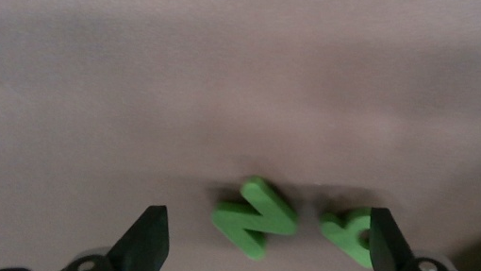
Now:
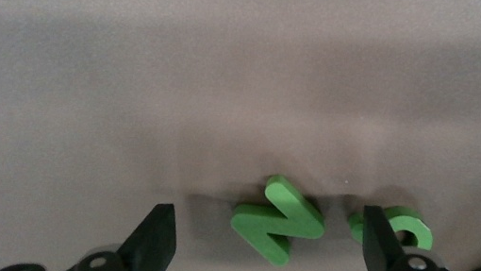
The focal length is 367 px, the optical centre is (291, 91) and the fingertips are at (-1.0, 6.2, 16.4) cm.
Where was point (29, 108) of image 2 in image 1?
[31, 97]
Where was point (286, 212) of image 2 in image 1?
[261, 210]
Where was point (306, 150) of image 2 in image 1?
[288, 150]
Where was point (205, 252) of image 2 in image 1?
[186, 244]
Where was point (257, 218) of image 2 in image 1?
[234, 215]
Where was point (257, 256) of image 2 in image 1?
[233, 248]
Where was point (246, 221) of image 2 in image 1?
[225, 217]
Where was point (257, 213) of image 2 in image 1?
[234, 211]
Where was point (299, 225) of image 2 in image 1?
[273, 222]
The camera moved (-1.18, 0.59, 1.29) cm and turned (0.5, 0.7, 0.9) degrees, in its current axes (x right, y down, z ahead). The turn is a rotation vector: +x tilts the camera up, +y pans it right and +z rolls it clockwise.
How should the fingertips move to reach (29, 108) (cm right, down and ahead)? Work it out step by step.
Same point in image 1: (31, 97)
Lens distortion: small
With the camera's turn undone = (31, 97) rotated by (-0.5, -0.7, -0.9) degrees = (24, 104)
Shift in x = 24 - 29 = -5 px, too small to triangulate
Estimated depth ≈ 15.2 cm
Right of the camera = (x - centre x) · depth / focal length = (29 - 291) · 15.2 / 367 = -10.9 cm
Down from the camera = (y - centre y) · depth / focal length = (108 - 91) · 15.2 / 367 = 0.7 cm
From the fingertips = (right, down, depth) - fingertips = (-10.9, 0.7, 15.2) - (-1.0, 6.2, 16.4) = (-9.9, -5.5, -1.2) cm
Between the fingers? no
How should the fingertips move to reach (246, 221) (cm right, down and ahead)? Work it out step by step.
Same point in image 1: (225, 217)
Lens distortion: small
With the camera's turn undone = (225, 217) rotated by (-0.5, -0.7, -0.9) degrees = (222, 222)
Shift in x = 222 - 246 = -24 px
Pixels from centre = 222 - 291 = -69 px
Depth = (focal length · move right - pixels from centre · move ahead) / shift = (367 · (-1.18) - (-69) · 1.29) / (-24) = (-433.06 - (-89.01)) / (-24) = -344.05 / (-24) = 14.3 cm
Right of the camera = (x - centre x) · depth / focal length = (246 - 291) · 14.3 / 367 = -1.8 cm
Down from the camera = (y - centre y) · depth / focal length = (221 - 91) · 14.3 / 367 = 5.1 cm
From the fingertips = (right, down, depth) - fingertips = (-1.8, 5.1, 14.3) - (-1.0, 6.2, 16.4) = (-0.8, -1.1, -2.1) cm
Between the fingers? maybe
